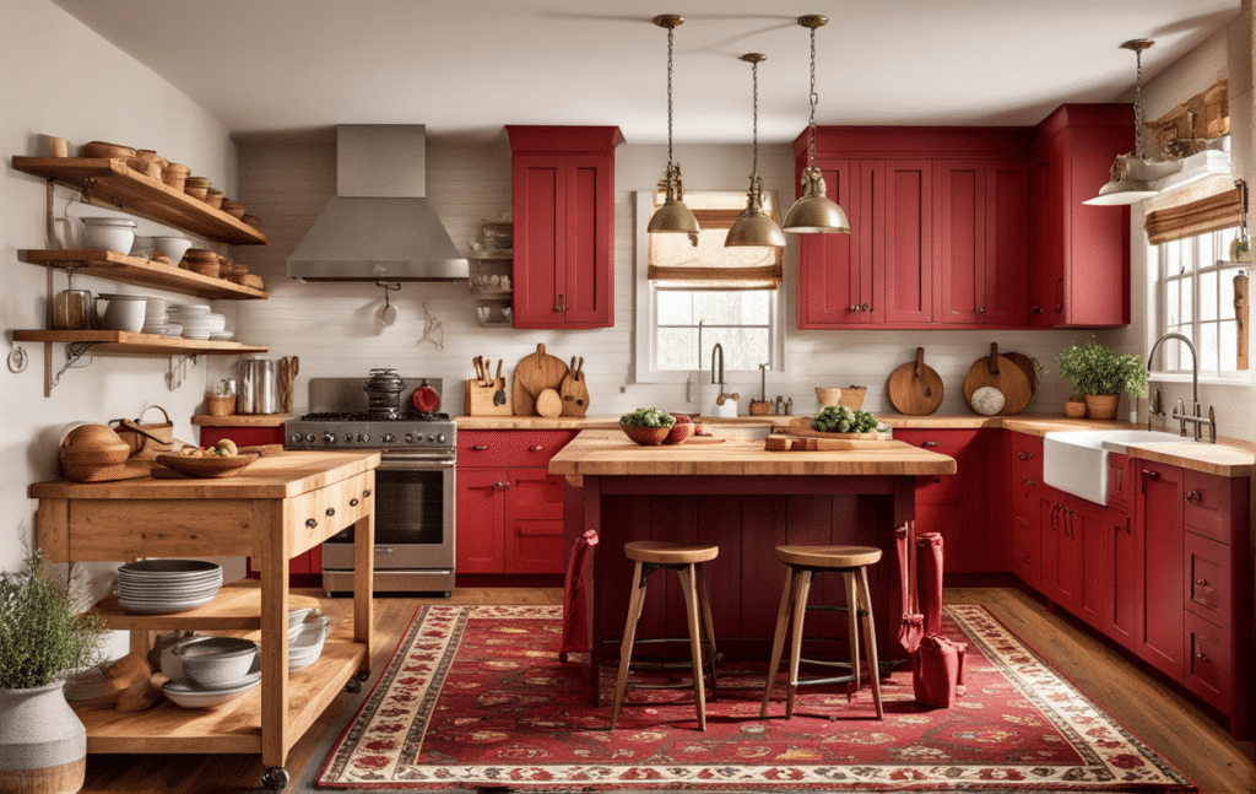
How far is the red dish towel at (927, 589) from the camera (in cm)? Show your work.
Edge pixels: (929, 532), (933, 634)
Real size ≈ 39.7 cm
Size in the image = √((933 - 929)² + (634 - 532)²) = 102 px
Focal length ≈ 990 px
Distance = focal length · real size / size in the image = 990 · 39.7 / 102 = 385.3 cm
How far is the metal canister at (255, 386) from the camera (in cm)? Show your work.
Edge pixels: (257, 358), (257, 414)
Real size ≈ 35.2 cm
Size in the image = 414 - 358 = 56 px
Distance = focal length · real size / size in the image = 990 · 35.2 / 56 = 622.3 cm
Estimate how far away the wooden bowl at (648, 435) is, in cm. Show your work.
Edge pixels: (619, 426), (670, 429)
Real size ≈ 21.9 cm
Size in the image = √((670 - 619)² + (429 - 426)²) = 51 px
Distance = focal length · real size / size in the image = 990 · 21.9 / 51 = 425.1 cm
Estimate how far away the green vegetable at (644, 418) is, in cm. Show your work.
Edge pixels: (621, 417), (676, 420)
Real size ≈ 23.6 cm
Size in the image = √((676 - 621)² + (420 - 417)²) = 55 px
Distance = focal length · real size / size in the image = 990 · 23.6 / 55 = 424.8 cm
